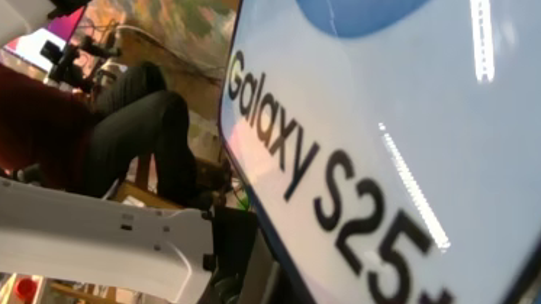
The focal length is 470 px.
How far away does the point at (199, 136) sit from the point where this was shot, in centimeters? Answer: roughly 298.3 cm
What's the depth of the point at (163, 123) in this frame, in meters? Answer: roughly 1.666 m
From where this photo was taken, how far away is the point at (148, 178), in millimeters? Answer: roughly 1834 mm
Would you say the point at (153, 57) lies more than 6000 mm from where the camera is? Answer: no
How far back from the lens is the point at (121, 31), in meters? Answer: roughly 2.657 m
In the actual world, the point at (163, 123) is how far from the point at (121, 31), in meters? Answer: roughly 1.234 m
